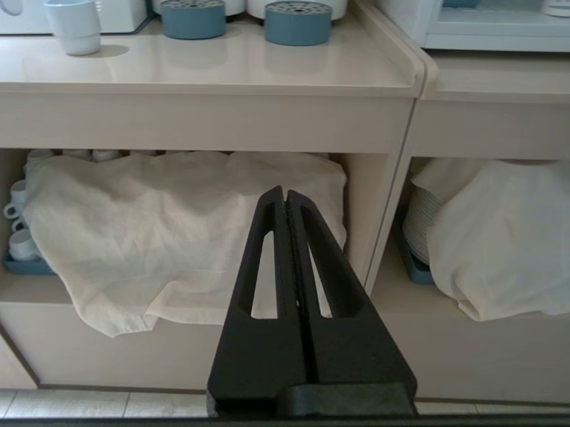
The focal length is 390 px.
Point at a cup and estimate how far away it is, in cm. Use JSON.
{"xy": [78, 42], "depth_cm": 61.4}
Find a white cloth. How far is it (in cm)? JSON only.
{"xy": [139, 218], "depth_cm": 82.6}
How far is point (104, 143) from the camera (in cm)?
59.2
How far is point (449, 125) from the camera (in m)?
0.555
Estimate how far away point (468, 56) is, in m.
0.618
